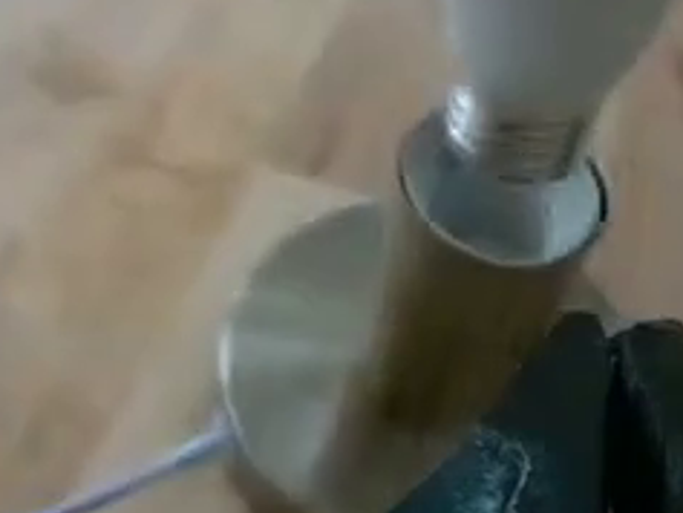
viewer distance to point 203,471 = 0.217 m
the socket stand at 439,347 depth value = 0.175 m
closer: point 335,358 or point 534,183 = point 534,183
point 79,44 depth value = 0.299 m
